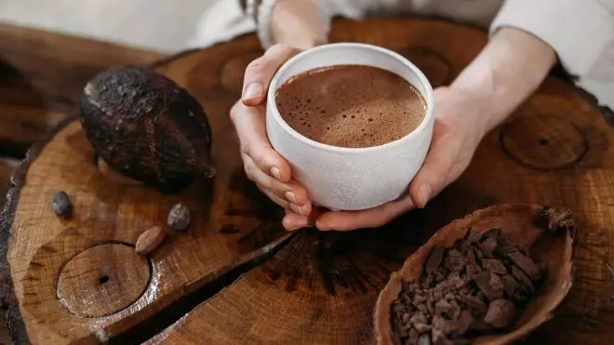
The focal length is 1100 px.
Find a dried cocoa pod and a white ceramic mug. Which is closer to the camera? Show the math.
Dried cocoa pod: pixel (147, 127), depth ≈ 73.4 cm
White ceramic mug: pixel (342, 162), depth ≈ 65.9 cm
Comparison: 65.9 < 73.4
Answer: white ceramic mug
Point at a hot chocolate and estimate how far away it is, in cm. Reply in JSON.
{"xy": [350, 106], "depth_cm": 70.6}
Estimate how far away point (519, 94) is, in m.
0.797
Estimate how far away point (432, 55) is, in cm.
86.3
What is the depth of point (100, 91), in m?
0.747
